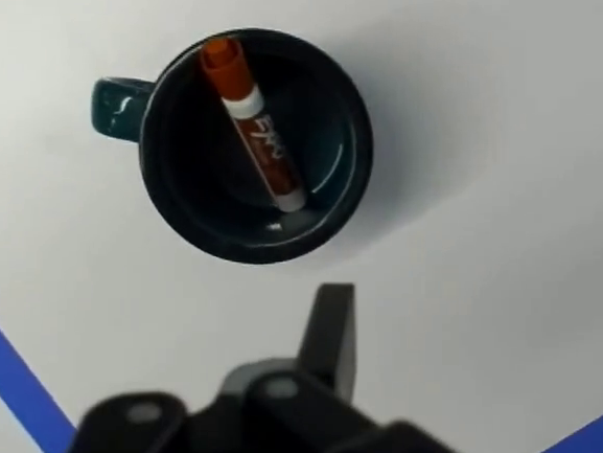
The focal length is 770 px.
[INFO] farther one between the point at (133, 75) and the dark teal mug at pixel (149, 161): point at (133, 75)
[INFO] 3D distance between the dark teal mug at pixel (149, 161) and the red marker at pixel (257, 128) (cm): 5
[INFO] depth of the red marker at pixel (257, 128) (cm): 35
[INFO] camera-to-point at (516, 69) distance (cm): 42
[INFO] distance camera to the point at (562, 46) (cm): 41
